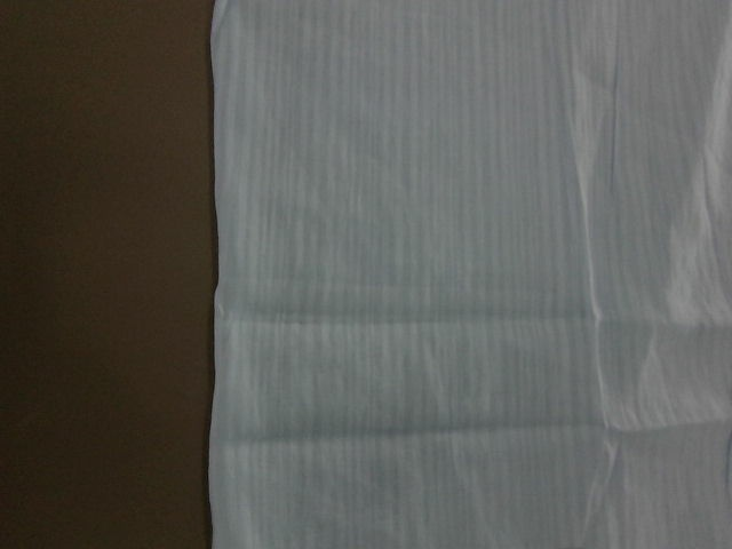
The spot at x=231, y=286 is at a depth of 19.9 centimeters.
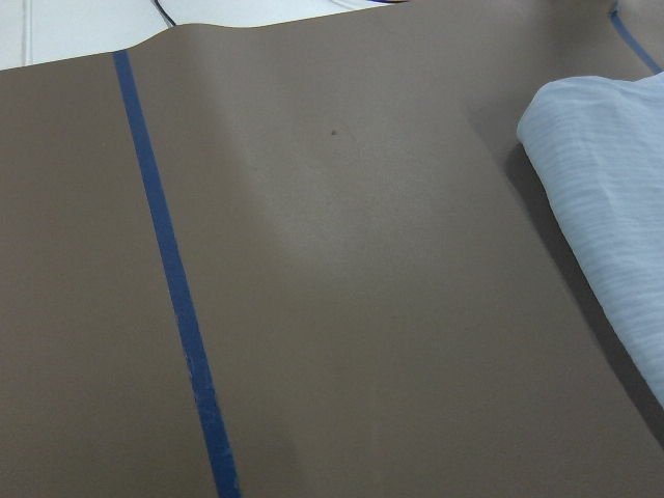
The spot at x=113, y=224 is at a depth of 27.7 centimeters.
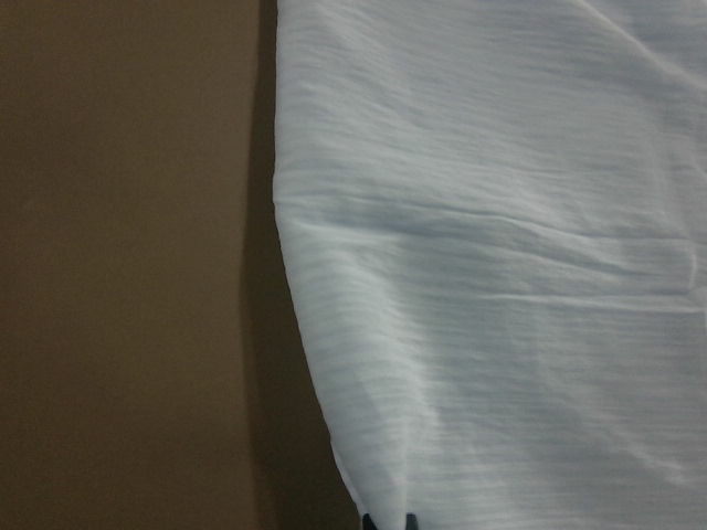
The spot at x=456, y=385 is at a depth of 19.4 centimeters.
